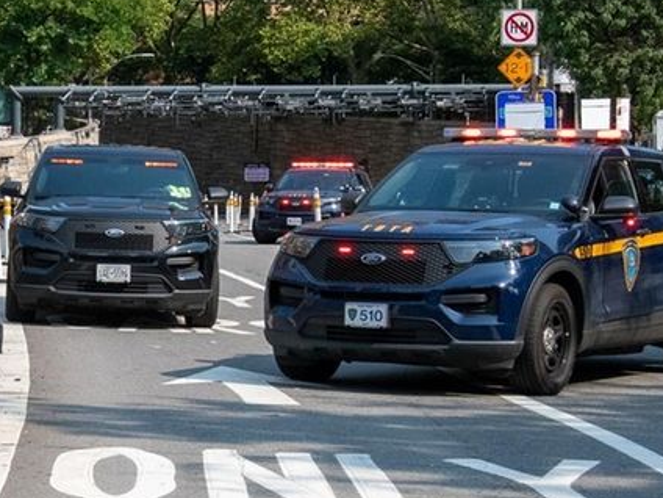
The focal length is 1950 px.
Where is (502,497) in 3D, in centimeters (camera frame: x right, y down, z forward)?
(79, 114, 901)

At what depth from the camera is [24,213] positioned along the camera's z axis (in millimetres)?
18108

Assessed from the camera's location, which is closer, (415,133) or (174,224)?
(174,224)

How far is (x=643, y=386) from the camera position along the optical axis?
14.2 meters

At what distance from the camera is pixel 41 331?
17447mm

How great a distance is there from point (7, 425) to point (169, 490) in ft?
7.33

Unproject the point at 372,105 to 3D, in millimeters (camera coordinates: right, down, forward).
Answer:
(1551, -5359, 73064)

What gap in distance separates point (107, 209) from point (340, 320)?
5622 millimetres

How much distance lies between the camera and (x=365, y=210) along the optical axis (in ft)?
46.8

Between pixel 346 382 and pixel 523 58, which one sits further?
pixel 523 58

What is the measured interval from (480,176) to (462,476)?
15.9 feet

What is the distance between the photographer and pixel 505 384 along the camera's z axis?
13726 mm

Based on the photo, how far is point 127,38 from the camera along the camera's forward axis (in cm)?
7458

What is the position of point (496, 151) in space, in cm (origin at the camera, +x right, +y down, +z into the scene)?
(121, -72, 1435)

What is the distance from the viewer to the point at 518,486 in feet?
30.5

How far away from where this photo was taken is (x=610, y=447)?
10.7 metres

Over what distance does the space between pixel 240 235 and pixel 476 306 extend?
3512 centimetres

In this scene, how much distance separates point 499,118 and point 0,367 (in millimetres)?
24744

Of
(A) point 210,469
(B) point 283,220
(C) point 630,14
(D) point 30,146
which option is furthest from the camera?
(D) point 30,146

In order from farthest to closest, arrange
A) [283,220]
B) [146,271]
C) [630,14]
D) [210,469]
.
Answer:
[630,14]
[283,220]
[146,271]
[210,469]

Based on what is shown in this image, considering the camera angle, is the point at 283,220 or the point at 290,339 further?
the point at 283,220

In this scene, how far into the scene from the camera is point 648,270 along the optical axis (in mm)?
14414

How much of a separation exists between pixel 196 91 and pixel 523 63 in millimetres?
34775
